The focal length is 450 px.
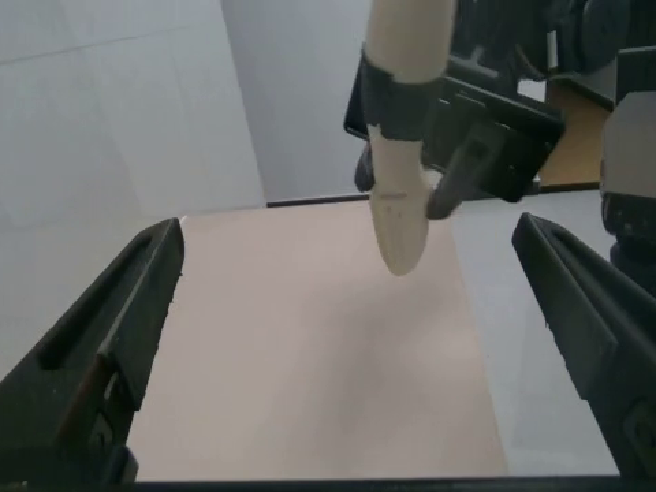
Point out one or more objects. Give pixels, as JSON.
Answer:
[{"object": "utensil", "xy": [401, 178]}]

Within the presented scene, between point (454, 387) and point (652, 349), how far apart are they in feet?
1.60

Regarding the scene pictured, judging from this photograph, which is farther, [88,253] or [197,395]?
[88,253]

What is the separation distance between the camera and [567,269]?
0.331 feet

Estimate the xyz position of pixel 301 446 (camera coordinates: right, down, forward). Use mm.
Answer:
(-29, 217, 480)

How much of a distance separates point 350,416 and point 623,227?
0.35 m

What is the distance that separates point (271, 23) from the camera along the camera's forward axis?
1.82 metres

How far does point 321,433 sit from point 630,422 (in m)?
0.45

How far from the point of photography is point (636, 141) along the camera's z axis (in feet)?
1.33

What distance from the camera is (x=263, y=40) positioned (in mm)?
1852

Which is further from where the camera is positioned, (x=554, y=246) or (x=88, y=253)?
(x=88, y=253)

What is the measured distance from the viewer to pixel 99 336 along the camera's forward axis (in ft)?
0.27

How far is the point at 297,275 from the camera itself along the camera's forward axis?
0.81m

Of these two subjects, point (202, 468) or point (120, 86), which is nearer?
point (202, 468)

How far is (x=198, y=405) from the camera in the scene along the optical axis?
553 mm

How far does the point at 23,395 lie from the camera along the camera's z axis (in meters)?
0.07

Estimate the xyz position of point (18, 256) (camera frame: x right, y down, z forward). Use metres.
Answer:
(-0.433, 0.015, 0.611)

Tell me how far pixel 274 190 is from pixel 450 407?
1.78 meters
